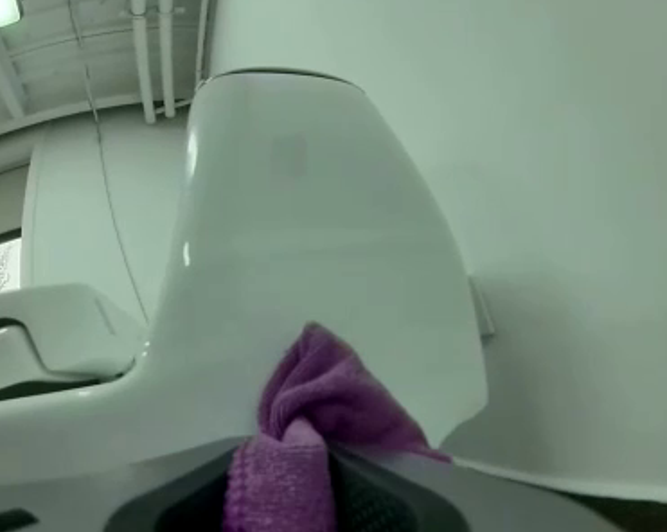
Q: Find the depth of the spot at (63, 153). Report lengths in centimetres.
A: It's roughly 152.2 centimetres from the lens.
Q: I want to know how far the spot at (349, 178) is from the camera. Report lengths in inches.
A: Its depth is about 6.7 inches.
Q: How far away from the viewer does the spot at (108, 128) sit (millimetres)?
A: Depth: 1762 millimetres.
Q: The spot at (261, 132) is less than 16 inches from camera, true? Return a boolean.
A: true
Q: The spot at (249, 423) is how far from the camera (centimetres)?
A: Roughly 9.6 centimetres from the viewpoint.
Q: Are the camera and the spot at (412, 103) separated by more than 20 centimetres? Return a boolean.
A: true
